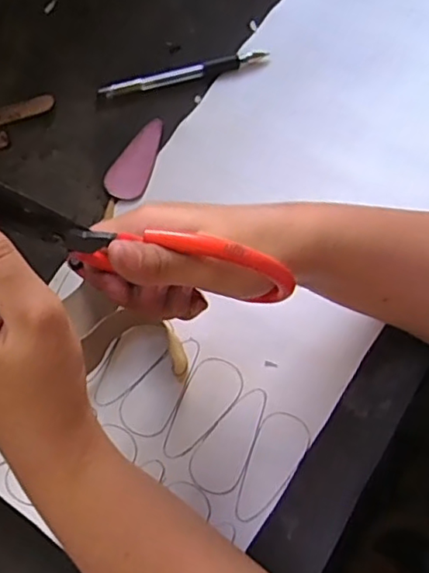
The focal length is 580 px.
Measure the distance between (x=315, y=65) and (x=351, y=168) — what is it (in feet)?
0.302

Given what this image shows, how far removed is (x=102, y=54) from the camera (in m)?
0.472

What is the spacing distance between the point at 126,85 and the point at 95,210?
104 mm

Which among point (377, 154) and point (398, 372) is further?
point (377, 154)

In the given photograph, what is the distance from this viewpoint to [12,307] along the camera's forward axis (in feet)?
0.731

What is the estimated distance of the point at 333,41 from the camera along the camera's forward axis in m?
0.475

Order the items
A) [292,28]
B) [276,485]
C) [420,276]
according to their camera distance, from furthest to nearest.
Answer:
[292,28] → [276,485] → [420,276]

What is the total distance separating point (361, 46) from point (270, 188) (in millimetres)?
141

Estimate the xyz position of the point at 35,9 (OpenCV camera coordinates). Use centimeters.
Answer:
(-14.6, -22.3, 47.8)

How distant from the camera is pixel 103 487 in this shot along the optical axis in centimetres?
24.6

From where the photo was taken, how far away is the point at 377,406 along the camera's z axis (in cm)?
38.2

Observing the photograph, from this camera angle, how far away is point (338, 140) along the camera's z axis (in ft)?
1.483

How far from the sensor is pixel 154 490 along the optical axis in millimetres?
277

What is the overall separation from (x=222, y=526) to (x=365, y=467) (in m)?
0.100

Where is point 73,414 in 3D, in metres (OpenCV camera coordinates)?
(-0.060, 0.054, 0.239)

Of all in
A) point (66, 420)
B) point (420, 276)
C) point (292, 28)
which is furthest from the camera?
point (292, 28)

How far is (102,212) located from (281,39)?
197 millimetres

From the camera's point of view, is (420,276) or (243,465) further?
(243,465)

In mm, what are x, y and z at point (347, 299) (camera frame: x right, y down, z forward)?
(77, 8, 347)

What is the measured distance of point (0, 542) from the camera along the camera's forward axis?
0.342 meters

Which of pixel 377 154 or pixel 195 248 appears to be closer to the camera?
pixel 195 248

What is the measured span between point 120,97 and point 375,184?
0.203m

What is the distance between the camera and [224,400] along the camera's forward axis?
384 millimetres
